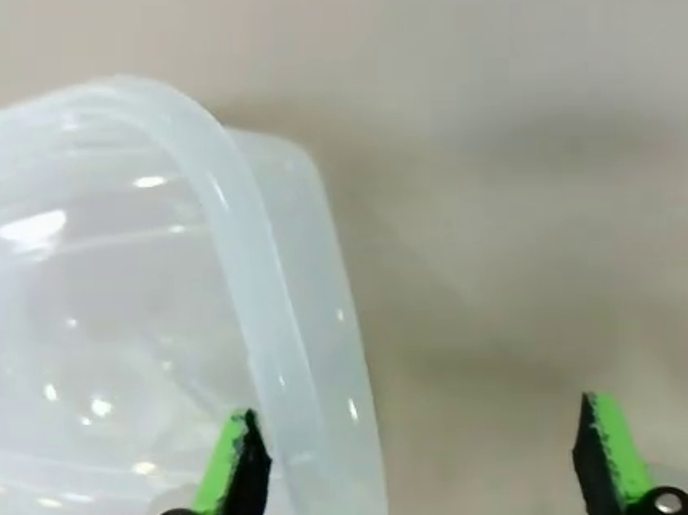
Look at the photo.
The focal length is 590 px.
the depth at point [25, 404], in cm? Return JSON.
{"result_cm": 28.0}

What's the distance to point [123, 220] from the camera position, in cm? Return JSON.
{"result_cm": 23.0}

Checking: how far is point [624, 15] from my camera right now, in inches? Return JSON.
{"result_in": 6.4}

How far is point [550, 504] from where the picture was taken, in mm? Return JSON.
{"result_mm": 212}

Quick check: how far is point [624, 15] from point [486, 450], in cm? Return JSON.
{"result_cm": 16.3}

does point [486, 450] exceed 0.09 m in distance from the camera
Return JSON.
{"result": true}

